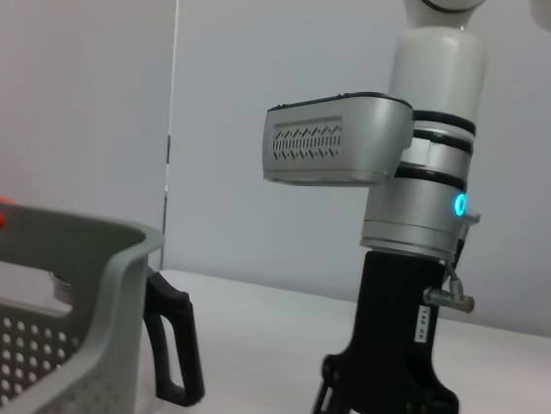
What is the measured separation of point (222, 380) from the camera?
57.3 centimetres

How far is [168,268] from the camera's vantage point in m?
0.91

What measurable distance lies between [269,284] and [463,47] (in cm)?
55.9

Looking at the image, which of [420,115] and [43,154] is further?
[43,154]

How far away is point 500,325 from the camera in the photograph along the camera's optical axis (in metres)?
0.82

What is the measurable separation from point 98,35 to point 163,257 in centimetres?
36.1

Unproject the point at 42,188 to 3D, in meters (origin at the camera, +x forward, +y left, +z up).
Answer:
(0.605, 0.241, 0.019)

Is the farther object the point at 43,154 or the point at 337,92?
the point at 337,92

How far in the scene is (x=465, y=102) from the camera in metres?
0.38

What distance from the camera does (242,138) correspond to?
86.0cm

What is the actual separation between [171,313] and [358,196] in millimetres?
433

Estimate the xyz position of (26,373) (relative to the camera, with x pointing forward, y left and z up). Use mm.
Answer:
(365, 154, -103)

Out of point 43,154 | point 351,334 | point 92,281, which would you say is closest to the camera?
point 92,281

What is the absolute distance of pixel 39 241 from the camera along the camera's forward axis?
0.35 m

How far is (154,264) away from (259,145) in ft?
0.79

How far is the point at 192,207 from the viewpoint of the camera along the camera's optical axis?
89.0 centimetres

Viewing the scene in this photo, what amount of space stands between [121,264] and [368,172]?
152mm

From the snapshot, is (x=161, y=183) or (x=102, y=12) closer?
(x=102, y=12)

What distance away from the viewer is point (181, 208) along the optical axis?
89.4 centimetres

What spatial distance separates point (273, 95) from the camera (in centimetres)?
84.2

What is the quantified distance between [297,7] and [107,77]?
28.6 centimetres

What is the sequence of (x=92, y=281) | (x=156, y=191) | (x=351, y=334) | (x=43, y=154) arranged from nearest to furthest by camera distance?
(x=92, y=281) < (x=43, y=154) < (x=351, y=334) < (x=156, y=191)

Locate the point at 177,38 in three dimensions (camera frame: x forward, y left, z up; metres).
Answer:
(0.855, 0.142, 0.245)
